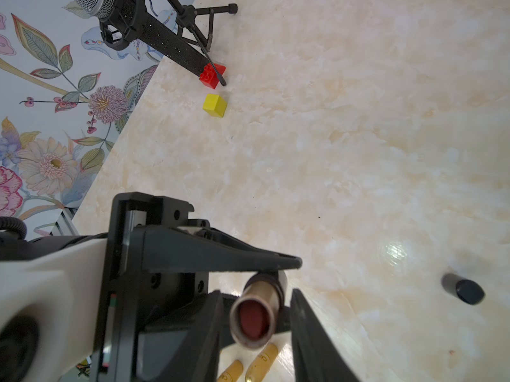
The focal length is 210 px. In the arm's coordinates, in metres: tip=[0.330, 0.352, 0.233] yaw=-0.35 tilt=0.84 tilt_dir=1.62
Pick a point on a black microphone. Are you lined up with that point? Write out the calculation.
Black microphone: pixel (122, 13)
Going straight down, the gripper lands at: (256, 304)
Error right in the picture: about -0.207 m
Error up in the picture: about 0.304 m
Picture right, in the arm's axes = (cos(yaw), sin(yaw)) = (cos(-0.35), sin(-0.35)) = (0.939, -0.343)
Picture up, in the arm's axes = (-sin(yaw), cos(yaw)) = (0.343, 0.939)
Move = error right * picture right + error up * picture up = -0.207 * (0.939, -0.343) + 0.304 * (0.343, 0.939) = (-0.090, 0.356) m
Target = tip + move = (0.330, 0.352) + (-0.090, 0.356) = (0.240, 0.708) m
Length of the move = sqrt((-0.090)^2 + 0.356^2) = 0.367 m
Lined up (within 0.02 m)? 0.367 >= 0.02, so no
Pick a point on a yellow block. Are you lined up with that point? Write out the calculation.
Yellow block: pixel (214, 105)
Going straight down, the gripper lands at: (256, 304)
Error right in the picture: about -0.161 m
Error up in the picture: about 0.258 m
Picture right, in the arm's axes = (cos(yaw), sin(yaw)) = (cos(-0.35), sin(-0.35)) = (0.939, -0.343)
Picture up, in the arm's axes = (-sin(yaw), cos(yaw)) = (0.343, 0.939)
Move = error right * picture right + error up * picture up = -0.161 * (0.939, -0.343) + 0.258 * (0.343, 0.939) = (-0.063, 0.297) m
Target = tip + move = (0.330, 0.352) + (-0.063, 0.297) = (0.267, 0.649) m
Length of the move = sqrt((-0.063)^2 + 0.297^2) = 0.304 m
Lined up (within 0.02 m)? 0.304 >= 0.02, so no
